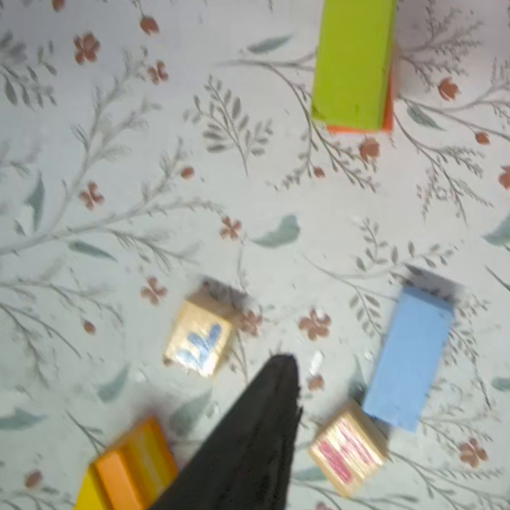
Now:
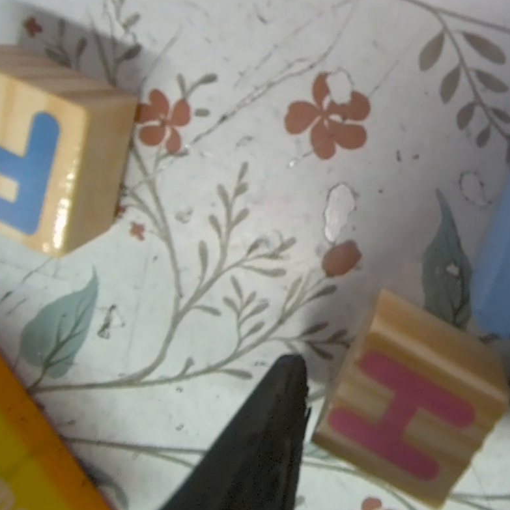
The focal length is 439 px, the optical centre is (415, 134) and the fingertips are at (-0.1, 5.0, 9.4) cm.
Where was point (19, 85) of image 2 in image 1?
[208, 313]
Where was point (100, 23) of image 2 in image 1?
[233, 284]
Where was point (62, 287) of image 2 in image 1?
[195, 393]
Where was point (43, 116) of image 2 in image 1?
[215, 325]
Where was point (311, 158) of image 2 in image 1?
[306, 340]
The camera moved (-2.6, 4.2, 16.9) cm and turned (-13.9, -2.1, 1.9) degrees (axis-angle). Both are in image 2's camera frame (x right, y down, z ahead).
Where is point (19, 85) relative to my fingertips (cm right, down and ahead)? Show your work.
Match in image 1: (208, 313)
Lens distortion: small
With the camera's turn undone = (208, 313) rotated by (13.9, 2.1, -1.9) degrees = (244, 202)
Parallax in x = 244 - 19 = 225 px
Pixels from centre = 244 - 415 = -171 px
Depth = (focal length * move right - pixels from centre * move ahead) / parallax = (439 * (-2.6) - (-171) * 16.9) / 225 = (-1141.4 - (-2889.9)) / 225 = 1748.5 / 225 = 7.8 cm
Right of the camera = (x - centre x) * depth / focal length = (19 - 415) * 7.8 / 439 = -7.0 cm
Down from the camera = (y - centre y) * depth / focal length = (85 - 134) * 7.8 / 439 = -0.9 cm
Offset = (right, down, depth) - fingertips = (-7.0, -0.9, 7.8) - (-0.1, 5.0, 9.4) = (-6.9, -5.9, -1.6) cm
Would closing now pinch that exact spot? no
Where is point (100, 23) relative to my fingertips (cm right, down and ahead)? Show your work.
Match in image 1: (233, 284)
Lens distortion: small
With the camera's turn undone = (233, 284) rotated by (13.9, 2.1, -1.9) degrees = (263, 176)
Parallax in x = 263 - 100 = 163 px
Pixels from centre = 263 - 415 = -152 px
Depth = (focal length * move right - pixels from centre * move ahead) / parallax = (439 * (-2.6) - (-152) * 16.9) / 163 = (-1141.4 - (-2568.8)) / 163 = 1427.4 / 163 = 8.8 cm
Right of the camera = (x - centre x) * depth / focal length = (100 - 415) * 8.8 / 439 = -6.3 cm
Down from the camera = (y - centre y) * depth / focal length = (23 - 134) * 8.8 / 439 = -2.2 cm
Offset = (right, down, depth) - fingertips = (-6.3, -2.2, 8.8) - (-0.1, 5.0, 9.4) = (-6.2, -7.2, -0.6) cm
Would closing now pinch that exact spot? no
